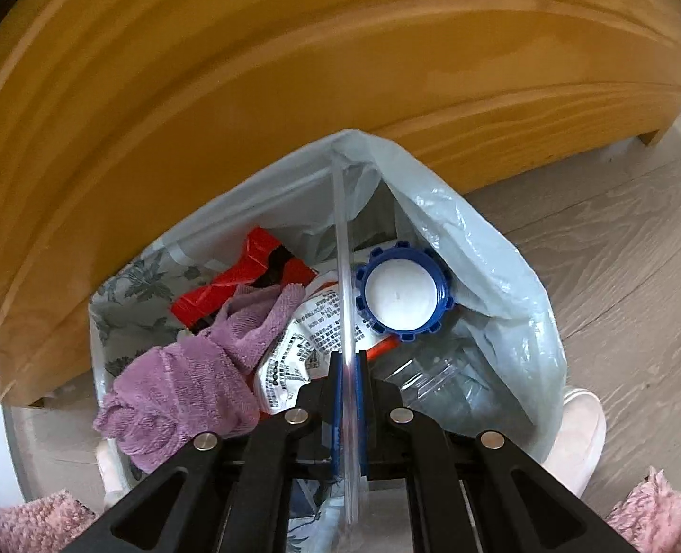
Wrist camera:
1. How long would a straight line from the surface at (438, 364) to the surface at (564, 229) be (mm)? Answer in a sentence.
The vector from the surface at (438, 364) to the surface at (564, 229) has a length of 280 millimeters.
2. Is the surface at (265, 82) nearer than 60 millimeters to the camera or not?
no
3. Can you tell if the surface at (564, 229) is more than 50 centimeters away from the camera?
no
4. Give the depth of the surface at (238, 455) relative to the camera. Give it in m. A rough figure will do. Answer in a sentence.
The estimated depth of the surface at (238, 455) from the camera is 0.07 meters.
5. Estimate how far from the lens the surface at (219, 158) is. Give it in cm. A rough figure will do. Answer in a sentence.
Seen from the camera, the surface at (219, 158) lies at a depth of 13 centimeters.
